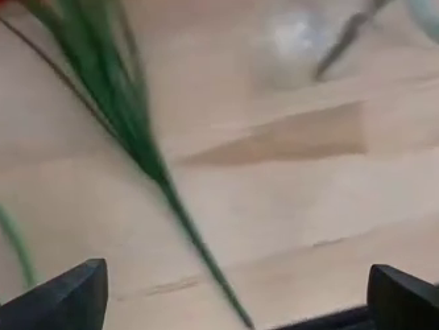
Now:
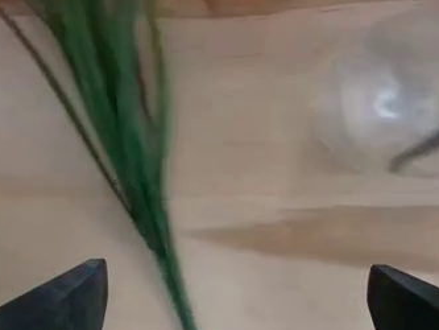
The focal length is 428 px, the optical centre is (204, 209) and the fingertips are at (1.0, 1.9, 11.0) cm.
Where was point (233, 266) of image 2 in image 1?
[218, 178]
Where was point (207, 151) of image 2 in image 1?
[181, 96]
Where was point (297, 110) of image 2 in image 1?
[242, 51]
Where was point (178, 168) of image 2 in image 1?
[162, 114]
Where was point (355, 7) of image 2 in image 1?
out of view
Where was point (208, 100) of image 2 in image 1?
[173, 57]
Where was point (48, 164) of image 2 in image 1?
[59, 133]
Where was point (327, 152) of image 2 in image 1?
[269, 79]
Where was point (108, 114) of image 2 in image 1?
[102, 83]
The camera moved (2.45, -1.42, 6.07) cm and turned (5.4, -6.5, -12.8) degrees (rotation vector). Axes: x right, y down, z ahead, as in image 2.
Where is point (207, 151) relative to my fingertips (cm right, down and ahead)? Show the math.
Same point in image 1: (181, 96)
Lens distortion: small
Without the rotation = (181, 96) rotated by (-5.4, 6.5, 12.8) degrees = (250, 141)
Shift in x = 250 − 207 = 43 px
Pixels from centre = 250 − 204 = 46 px
Depth = (focal length × move right − pixels from centre × move ahead) ÷ shift = (428 × 2.45 − 46 × 6.07) ÷ 43 = (1048.6 − 279.22) ÷ 43 = 769.38 ÷ 43 = 17.9 cm
Right of the camera = (x − centre x) × depth ÷ focal length = (207 − 204) × 17.9 ÷ 428 = 0.1 cm
Down from the camera = (y − centre y) × depth ÷ focal length = (151 − 209) × 17.9 ÷ 428 = -2.4 cm
From the fingertips = (right, down, depth) − fingertips = (0.1, -2.4, 17.9) − (1.0, 1.9, 11.0) = (-0.9, -4.3, 6.9) cm
Between the fingers? no
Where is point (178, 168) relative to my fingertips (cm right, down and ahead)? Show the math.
Same point in image 1: (162, 114)
Lens distortion: small
Without the rotation = (162, 114) rotated by (-5.4, 6.5, 12.8) degrees = (228, 154)
Shift in x = 228 − 178 = 50 px
Pixels from centre = 228 − 204 = 24 px
Depth = (focal length × move right − pixels from centre × move ahead) ÷ shift = (428 × 2.45 − 24 × 6.07) ÷ 50 = (1048.6 − 145.68) ÷ 50 = 902.92 ÷ 50 = 18.1 cm
Right of the camera = (x − centre x) × depth ÷ focal length = (178 − 204) × 18.1 ÷ 428 = -1.1 cm
Down from the camera = (y − centre y) × depth ÷ focal length = (168 − 209) × 18.1 ÷ 428 = -1.7 cm
From the fingertips = (right, down, depth) − fingertips = (-1.1, -1.7, 18.1) − (1.0, 1.9, 11.0) = (-2.1, -3.6, 7.1) cm
Between the fingers? no
